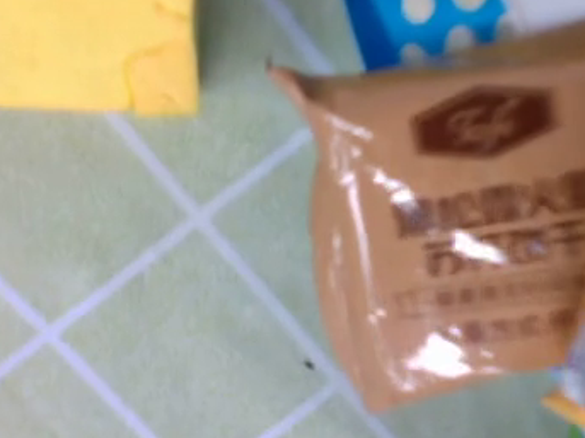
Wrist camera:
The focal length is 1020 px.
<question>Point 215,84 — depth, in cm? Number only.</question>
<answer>21.1</answer>
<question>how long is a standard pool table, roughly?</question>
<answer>Most are about 7 to 9 feet long, or roughly 2.1 to 2.7 metres.</answer>
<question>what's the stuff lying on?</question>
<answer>It's on a pale green surface with a grid of light lines.</answer>
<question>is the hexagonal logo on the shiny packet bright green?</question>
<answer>No, the hexagonal logo is dark brown.</answer>
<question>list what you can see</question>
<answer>brown packet, yellow item, blue and white dotted item</answer>
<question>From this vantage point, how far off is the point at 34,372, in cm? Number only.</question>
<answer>21.9</answer>
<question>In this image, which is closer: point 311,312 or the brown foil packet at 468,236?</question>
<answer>brown foil packet at 468,236</answer>
